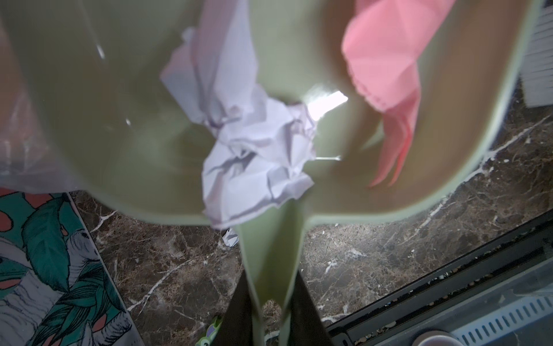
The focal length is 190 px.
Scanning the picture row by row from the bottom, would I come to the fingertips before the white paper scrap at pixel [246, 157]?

yes

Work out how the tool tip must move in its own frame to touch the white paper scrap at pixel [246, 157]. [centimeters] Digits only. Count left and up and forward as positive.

[+1, +7, -1]

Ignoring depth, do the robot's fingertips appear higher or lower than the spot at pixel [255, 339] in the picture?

higher

